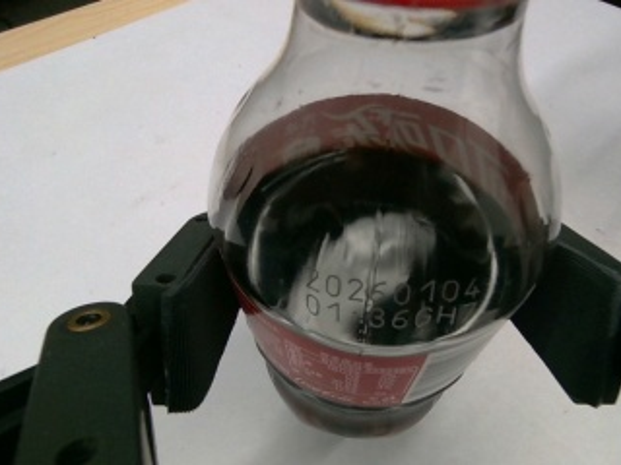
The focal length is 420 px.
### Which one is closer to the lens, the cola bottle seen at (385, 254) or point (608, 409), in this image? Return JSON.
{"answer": "cola bottle seen at (385, 254)"}

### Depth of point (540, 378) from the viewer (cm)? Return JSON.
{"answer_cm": 18.6}

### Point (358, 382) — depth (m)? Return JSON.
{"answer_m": 0.080}

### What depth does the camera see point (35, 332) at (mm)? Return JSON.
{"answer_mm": 204}

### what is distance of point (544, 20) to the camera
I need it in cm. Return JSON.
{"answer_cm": 37.1}

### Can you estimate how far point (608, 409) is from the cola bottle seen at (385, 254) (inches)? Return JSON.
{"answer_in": 7.1}

